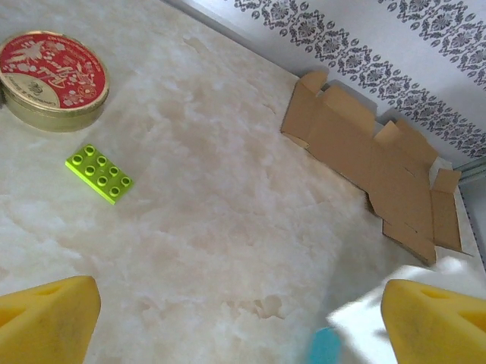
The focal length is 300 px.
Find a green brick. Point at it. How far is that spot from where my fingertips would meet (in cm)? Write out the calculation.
Where the fingertips would meet: at (240, 293), depth: about 9.4 cm
Green brick: at (99, 173), depth: about 30.4 cm
Ahead = object depth - fingertip depth = 30.4 - 9.4 = 21.0 cm
Right of the fingertips: about -14.2 cm
Down from the fingertips: about -4.6 cm
Straight-line distance = sqrt(ahead^2 + right^2 + down^2) = sqrt(21.0^2 + (-14.2)^2 + (-4.6)^2) = 25.8 cm
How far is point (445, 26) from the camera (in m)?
0.501
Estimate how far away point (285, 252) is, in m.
0.399
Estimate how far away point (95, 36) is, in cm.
37.8
